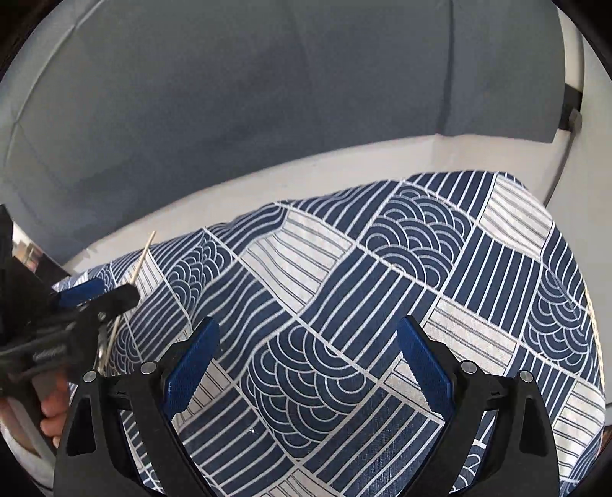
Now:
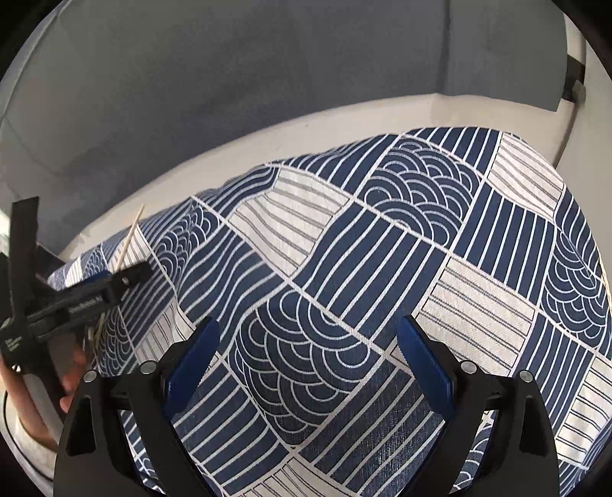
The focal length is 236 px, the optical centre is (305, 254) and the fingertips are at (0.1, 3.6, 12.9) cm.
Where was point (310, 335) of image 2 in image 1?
[315, 365]
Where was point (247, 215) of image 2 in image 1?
[258, 254]
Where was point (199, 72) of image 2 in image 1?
[214, 106]
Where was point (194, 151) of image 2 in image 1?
[206, 183]
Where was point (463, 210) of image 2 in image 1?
[454, 254]
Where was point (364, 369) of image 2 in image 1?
[361, 395]
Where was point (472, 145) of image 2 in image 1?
[467, 190]
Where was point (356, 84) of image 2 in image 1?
[363, 126]
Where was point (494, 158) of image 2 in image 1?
[487, 203]
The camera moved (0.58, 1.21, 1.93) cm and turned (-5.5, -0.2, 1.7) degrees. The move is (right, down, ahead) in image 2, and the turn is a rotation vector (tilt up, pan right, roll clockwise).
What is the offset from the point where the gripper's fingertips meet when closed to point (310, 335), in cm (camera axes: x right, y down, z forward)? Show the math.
Match in image 1: (315, 365)
Lens distortion: small
Corrected for the turn = (315, 365) rotated by (5.5, 0.2, -1.7) degrees = (318, 338)
Parallax in x = 318 - 310 = 8 px, too small to triangulate
Depth by eye ~ 12.5 cm
Right of the camera ~ 0.3 cm
Down from the camera ~ 4.5 cm
From the fingertips = (right, down, depth) - fingertips = (0.3, 4.5, 12.5) - (0.1, 3.6, 12.9) = (0.2, 0.9, -0.4) cm
Between the fingers? yes
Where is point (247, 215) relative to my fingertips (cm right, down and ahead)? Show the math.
Match in image 1: (258, 254)
Lens distortion: small
Corrected for the turn = (258, 254) rotated by (5.5, 0.2, -1.7) degrees = (258, 233)
Parallax in y = 233 - 215 = 18 px
Pixels from centre = 233 - 254 = -21 px
Depth = (focal length * move down - pixels from centre * move ahead) / parallax = (236 * 1.21 - (-21) * 1.93) / 18 = (285.56 - (-40.53)) / 18 = 326.09 / 18 = 18.1 cm
Right of the camera ~ -4.6 cm
Down from the camera ~ -3.1 cm
From the fingertips = (right, down, depth) - fingertips = (-4.6, -3.1, 18.1) - (0.1, 3.6, 12.9) = (-4.7, -6.7, 5.2) cm
Between the fingers? no
